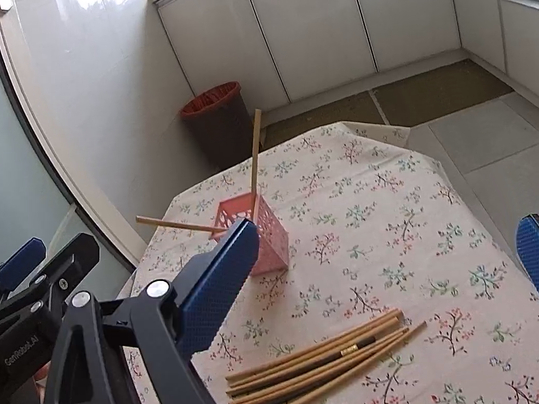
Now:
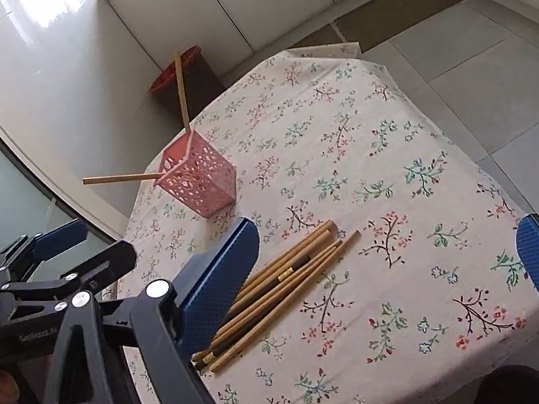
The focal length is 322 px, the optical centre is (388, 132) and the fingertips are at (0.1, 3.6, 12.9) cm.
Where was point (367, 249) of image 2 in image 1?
[432, 338]
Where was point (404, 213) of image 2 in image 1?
[467, 311]
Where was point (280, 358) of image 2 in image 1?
out of view
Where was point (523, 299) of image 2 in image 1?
out of view
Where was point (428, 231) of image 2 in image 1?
[488, 328]
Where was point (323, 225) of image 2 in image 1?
[390, 312]
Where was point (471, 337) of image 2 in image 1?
out of view
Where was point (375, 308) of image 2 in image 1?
[437, 387]
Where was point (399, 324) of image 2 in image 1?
[459, 401]
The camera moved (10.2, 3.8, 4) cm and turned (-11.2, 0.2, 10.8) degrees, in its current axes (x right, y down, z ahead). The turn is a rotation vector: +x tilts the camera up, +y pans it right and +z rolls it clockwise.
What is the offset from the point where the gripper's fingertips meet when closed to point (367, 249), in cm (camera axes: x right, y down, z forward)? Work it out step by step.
In image 1: (432, 338)
Lens distortion: too large to triangulate
Depth ≈ 28.9 cm
Right of the camera ≈ -2.0 cm
Down from the camera ≈ 11.1 cm
Offset = (right, down, depth) − fingertips = (-2.0, 11.1, 28.9) − (0.1, 3.6, 12.9) = (-2.1, 7.5, 16.0) cm
Is that point where the fingertips would close? no
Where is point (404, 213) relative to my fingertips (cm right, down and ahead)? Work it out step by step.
In image 1: (467, 311)
Lens distortion: too large to triangulate
Depth ≈ 30.0 cm
Right of the camera ≈ 1.5 cm
Down from the camera ≈ 7.8 cm
Offset = (right, down, depth) − fingertips = (1.5, 7.8, 30.0) − (0.1, 3.6, 12.9) = (1.4, 4.2, 17.1) cm
Is that point where the fingertips would close? no
